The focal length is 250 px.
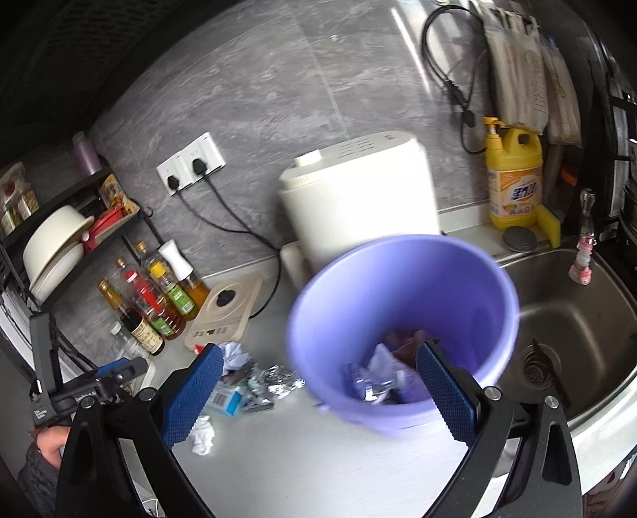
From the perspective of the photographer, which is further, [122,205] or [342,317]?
[122,205]

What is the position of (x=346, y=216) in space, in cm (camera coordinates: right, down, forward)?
(3.2, -6.4, 27.3)

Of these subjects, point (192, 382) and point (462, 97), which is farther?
point (462, 97)

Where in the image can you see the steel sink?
(565, 311)

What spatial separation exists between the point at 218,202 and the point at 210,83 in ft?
0.920

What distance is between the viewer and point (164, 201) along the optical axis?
0.525 meters

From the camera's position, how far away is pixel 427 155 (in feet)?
1.371

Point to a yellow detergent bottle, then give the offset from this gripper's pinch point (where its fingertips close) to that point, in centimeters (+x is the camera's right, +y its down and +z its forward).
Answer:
(514,179), offset (37.9, -21.8, 20.7)

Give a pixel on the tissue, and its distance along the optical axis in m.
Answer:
(203, 434), 0.294 m

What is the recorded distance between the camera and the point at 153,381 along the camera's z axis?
18.00 inches

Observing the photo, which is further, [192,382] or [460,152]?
[460,152]

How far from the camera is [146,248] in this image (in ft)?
1.801

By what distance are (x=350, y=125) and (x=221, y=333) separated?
489 mm

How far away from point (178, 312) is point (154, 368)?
0.171 metres

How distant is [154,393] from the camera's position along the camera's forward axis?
63 millimetres

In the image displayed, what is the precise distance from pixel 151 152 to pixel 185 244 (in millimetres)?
272

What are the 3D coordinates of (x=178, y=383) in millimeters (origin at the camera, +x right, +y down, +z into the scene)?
(-51, 40, 72)

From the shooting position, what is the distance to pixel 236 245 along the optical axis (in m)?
0.594

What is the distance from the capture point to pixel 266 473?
0.238 meters

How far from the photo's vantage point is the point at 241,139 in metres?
0.434
